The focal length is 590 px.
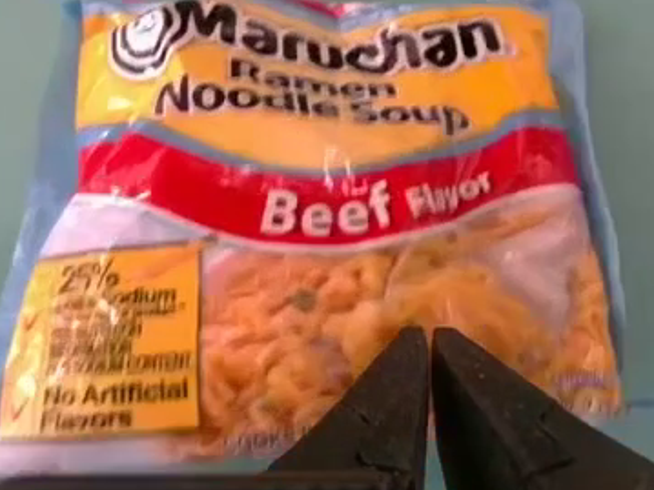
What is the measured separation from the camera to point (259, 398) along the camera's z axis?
4.18 inches

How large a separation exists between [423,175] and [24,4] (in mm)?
163

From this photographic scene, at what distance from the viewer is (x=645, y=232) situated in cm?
15.1

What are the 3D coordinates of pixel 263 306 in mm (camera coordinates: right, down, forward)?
(-12, 12, 111)

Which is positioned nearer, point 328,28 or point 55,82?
point 328,28

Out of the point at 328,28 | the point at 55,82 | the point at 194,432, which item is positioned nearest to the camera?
the point at 194,432

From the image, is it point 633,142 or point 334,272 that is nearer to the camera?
point 334,272

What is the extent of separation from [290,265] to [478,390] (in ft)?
0.157

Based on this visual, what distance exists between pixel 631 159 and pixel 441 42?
66 mm

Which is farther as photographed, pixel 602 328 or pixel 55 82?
pixel 55 82

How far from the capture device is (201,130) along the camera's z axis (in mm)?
122

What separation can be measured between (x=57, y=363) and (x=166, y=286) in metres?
0.025

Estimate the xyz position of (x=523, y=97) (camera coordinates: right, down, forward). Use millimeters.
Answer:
(44, -33, 128)

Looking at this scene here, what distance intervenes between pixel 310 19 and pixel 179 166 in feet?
0.161

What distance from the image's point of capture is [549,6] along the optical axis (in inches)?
6.12

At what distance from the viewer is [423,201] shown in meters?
0.117

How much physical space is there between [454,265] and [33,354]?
8.3 cm

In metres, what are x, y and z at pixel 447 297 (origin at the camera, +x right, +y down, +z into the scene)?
(0.023, 0.010, 0.109)

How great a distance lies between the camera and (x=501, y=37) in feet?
0.441

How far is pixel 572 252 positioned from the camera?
0.116 meters

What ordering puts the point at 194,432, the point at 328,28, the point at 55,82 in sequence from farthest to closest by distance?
1. the point at 55,82
2. the point at 328,28
3. the point at 194,432

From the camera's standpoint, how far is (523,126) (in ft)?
0.411

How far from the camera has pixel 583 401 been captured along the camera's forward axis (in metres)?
0.105
